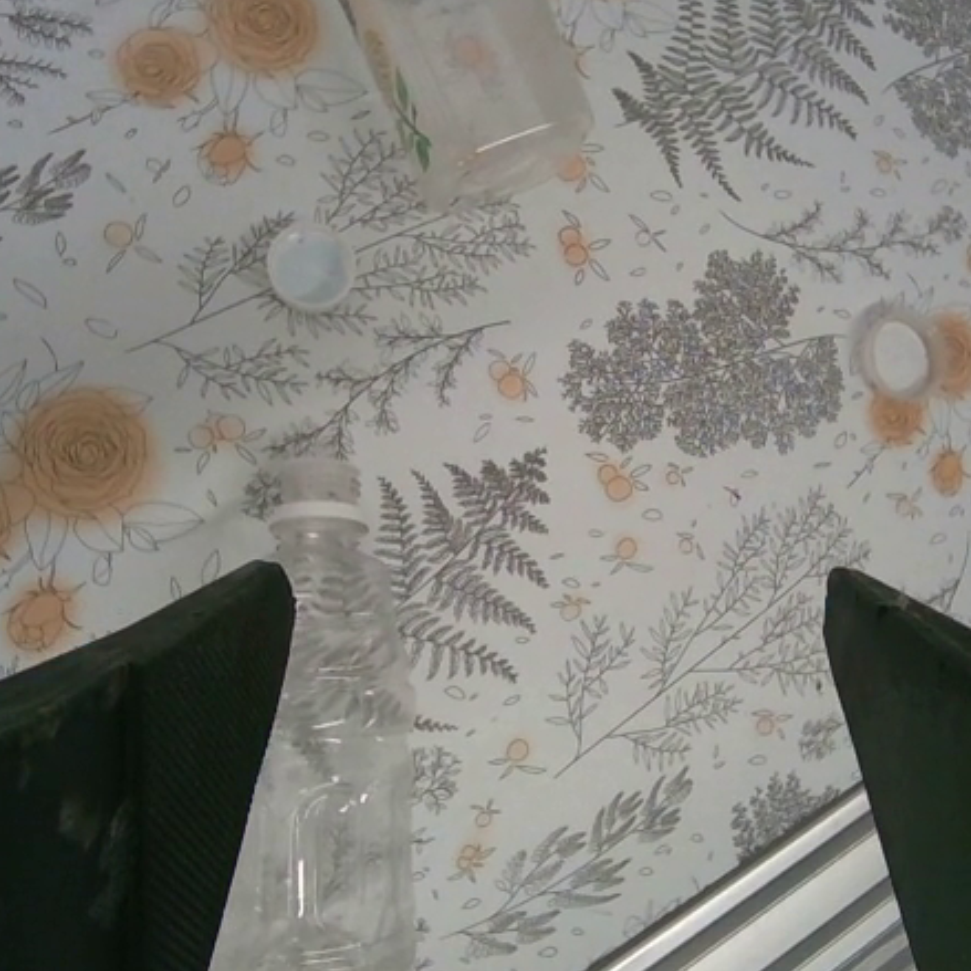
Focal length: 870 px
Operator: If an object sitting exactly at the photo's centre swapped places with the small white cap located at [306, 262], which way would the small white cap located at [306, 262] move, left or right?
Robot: Right
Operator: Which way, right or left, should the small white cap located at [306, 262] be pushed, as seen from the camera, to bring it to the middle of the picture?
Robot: Right
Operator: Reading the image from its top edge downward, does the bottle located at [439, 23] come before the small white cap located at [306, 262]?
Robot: Yes
